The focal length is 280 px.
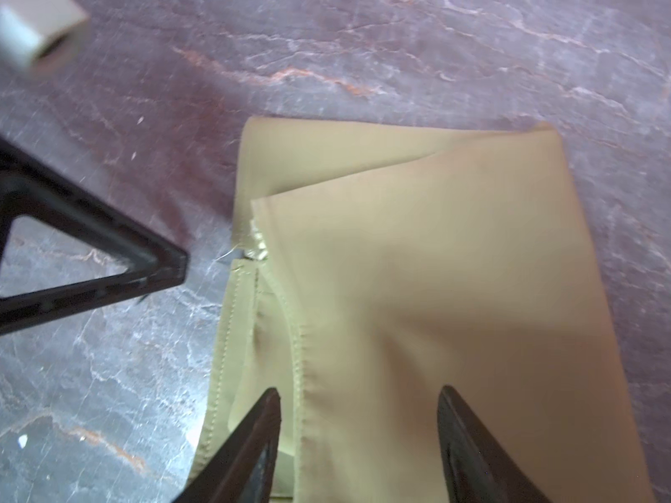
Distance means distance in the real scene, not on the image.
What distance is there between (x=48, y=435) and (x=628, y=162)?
400mm

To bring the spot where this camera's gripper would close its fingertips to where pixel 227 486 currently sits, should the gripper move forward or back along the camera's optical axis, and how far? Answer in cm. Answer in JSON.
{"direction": "back", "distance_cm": 3.3}

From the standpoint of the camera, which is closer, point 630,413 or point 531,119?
point 630,413

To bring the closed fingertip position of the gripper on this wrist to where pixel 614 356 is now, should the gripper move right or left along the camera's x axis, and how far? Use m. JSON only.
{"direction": "right", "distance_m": 0.145}

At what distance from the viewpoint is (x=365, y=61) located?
216mm

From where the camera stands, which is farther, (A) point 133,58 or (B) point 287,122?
(A) point 133,58

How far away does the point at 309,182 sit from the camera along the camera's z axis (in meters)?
0.182

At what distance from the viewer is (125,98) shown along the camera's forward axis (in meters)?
0.237

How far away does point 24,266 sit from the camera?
215 mm

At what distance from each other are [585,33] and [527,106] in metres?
0.077

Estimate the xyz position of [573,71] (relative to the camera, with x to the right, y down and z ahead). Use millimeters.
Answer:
(174, -123, 191)

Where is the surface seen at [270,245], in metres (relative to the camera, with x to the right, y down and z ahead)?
(-0.035, -0.004, 0.158)

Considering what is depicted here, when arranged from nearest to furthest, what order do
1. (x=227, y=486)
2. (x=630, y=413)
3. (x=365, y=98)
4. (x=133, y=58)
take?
(x=227, y=486), (x=630, y=413), (x=365, y=98), (x=133, y=58)

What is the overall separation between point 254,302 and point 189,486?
11.3cm

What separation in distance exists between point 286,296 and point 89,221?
0.086 m

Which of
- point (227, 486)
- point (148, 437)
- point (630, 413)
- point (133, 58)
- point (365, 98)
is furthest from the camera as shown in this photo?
point (133, 58)

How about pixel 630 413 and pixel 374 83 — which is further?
pixel 374 83

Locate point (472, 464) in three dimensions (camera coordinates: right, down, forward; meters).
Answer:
(0.033, 0.048, 0.067)

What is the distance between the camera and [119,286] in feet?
0.394

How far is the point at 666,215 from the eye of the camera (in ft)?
0.533

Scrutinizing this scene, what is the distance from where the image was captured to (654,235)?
161mm

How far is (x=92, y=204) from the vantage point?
0.112 meters

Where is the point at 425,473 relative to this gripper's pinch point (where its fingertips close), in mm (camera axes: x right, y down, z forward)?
(38, 51, 39)

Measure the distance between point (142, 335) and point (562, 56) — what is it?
345 millimetres

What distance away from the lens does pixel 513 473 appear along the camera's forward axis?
0.196ft

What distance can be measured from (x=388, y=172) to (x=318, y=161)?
0.156 ft

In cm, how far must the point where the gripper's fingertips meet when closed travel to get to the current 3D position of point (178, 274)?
9.7
